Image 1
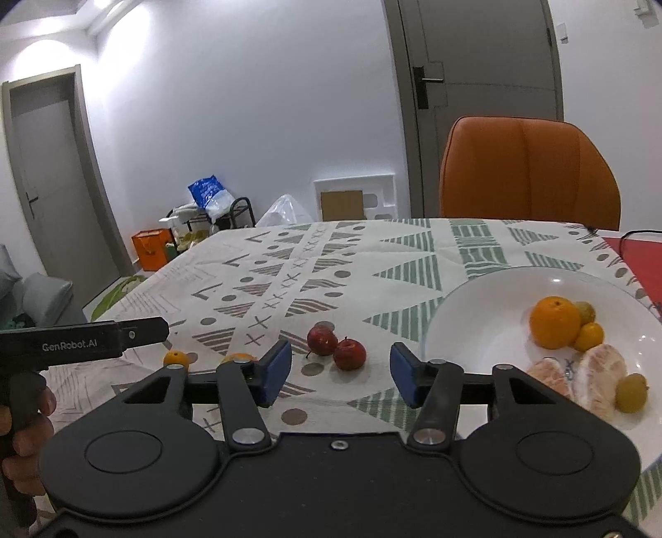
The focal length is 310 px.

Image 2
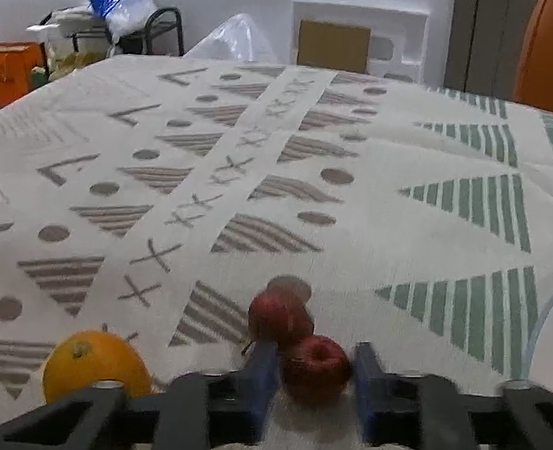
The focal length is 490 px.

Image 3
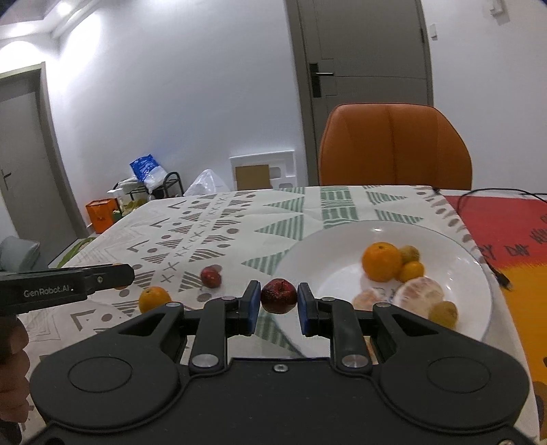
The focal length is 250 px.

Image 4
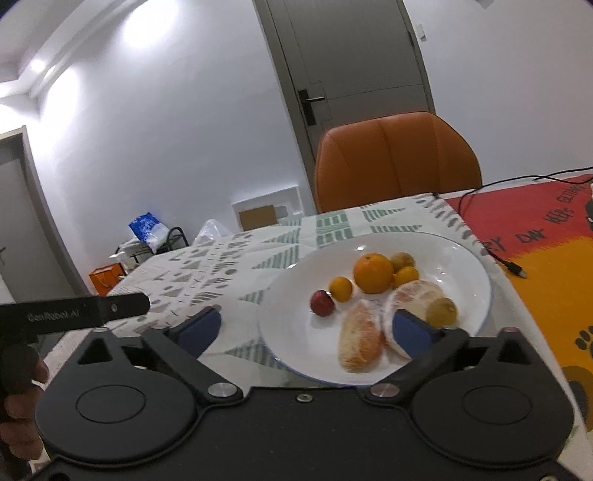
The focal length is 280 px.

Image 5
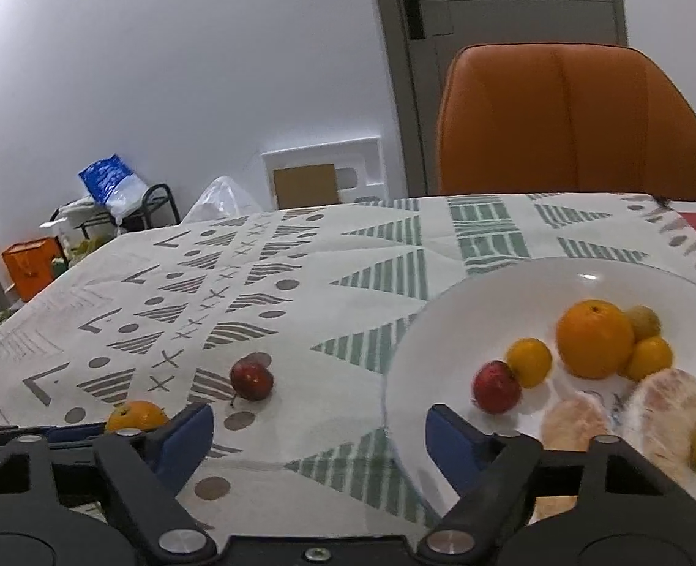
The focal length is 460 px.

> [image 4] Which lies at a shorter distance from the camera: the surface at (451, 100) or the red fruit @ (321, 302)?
The red fruit @ (321, 302).
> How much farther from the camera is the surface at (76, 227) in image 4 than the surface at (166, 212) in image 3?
153.9 cm.
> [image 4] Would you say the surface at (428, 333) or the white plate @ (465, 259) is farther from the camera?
The white plate @ (465, 259).
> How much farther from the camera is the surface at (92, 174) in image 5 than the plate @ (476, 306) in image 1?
145.2 cm.
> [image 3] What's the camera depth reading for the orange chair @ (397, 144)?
68.4 cm.
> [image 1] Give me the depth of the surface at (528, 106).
119.7 cm.
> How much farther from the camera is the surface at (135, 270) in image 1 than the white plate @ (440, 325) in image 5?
215.9 cm.
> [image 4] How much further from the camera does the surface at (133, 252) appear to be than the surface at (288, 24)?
60.0 cm.
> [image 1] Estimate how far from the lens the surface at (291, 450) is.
5.3 cm.
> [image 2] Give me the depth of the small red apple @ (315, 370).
15.5 cm.
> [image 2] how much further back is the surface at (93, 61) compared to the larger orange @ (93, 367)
174.3 cm.
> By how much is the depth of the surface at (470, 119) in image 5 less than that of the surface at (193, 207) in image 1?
126.0 cm.
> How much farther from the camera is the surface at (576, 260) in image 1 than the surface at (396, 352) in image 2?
11.9 cm.
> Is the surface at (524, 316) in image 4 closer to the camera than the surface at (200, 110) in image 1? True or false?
True.
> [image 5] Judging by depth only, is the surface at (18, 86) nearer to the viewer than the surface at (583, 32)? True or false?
False.
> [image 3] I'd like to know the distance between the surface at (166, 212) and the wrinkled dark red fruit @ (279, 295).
46.0 cm.
